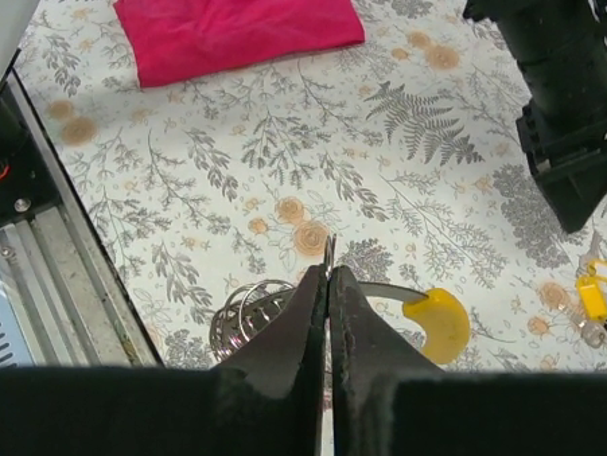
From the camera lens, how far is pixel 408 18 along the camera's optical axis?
0.697 m

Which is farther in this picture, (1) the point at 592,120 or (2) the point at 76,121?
(2) the point at 76,121

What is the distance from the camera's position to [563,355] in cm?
49.2

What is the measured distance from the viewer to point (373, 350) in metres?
0.085

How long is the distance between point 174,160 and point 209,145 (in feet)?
0.136

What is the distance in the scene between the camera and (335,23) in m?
0.664

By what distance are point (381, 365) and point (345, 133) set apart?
543 millimetres

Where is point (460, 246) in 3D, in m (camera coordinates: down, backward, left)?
(0.020, -0.542, -0.164)

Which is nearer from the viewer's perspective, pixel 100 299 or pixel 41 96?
pixel 100 299

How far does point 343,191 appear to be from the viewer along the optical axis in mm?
569

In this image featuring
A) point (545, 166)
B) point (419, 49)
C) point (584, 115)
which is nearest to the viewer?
point (584, 115)

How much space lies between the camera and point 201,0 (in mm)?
666

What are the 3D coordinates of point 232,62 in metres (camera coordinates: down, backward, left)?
(-0.200, -0.635, 0.086)

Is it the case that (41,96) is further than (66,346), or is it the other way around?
(41,96)

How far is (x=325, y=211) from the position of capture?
0.557 meters

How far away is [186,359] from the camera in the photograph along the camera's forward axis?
1.588 ft

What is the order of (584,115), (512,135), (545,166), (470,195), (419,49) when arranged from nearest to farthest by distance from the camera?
(584,115), (545,166), (470,195), (512,135), (419,49)

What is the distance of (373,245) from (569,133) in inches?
9.20

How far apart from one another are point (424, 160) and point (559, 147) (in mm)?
236

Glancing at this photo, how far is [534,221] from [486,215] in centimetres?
5.4

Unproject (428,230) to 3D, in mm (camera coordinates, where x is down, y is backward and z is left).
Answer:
(3, -550, -132)

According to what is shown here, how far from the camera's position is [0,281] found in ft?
1.684

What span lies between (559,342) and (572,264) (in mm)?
89
